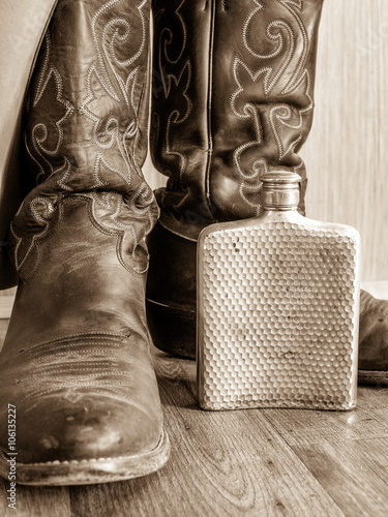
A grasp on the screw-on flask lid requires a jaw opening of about 0.030 metres.
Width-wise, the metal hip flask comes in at 0.106 metres.
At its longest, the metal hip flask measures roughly 0.155 metres.
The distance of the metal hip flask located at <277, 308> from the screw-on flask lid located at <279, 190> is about 0.079 metres.
